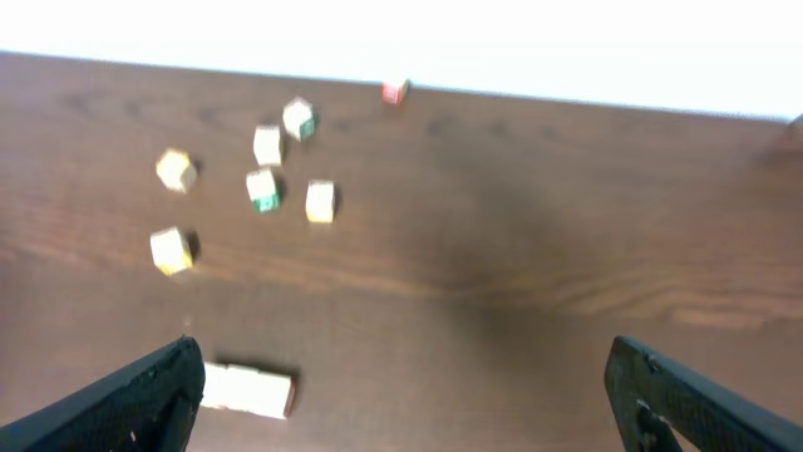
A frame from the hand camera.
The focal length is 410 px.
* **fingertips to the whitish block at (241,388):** 33.3 cm
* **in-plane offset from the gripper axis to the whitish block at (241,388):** 14.5 cm left, 22.0 cm down
